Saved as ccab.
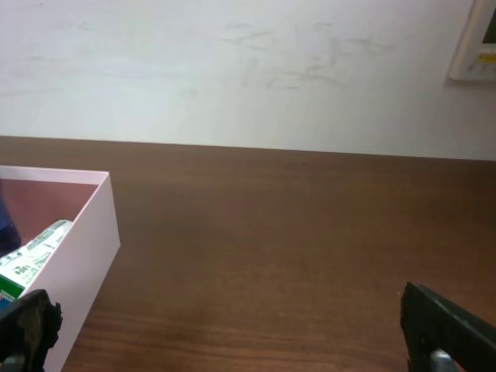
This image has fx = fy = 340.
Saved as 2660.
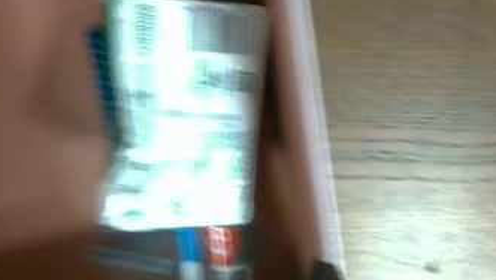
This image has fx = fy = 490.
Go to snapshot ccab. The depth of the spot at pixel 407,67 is 567 mm.
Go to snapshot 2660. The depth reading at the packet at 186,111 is 170 mm.
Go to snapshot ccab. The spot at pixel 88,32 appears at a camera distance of 522 mm.
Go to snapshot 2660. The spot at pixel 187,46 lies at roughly 163 mm from the camera.
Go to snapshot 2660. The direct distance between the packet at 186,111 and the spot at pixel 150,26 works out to 31 mm.
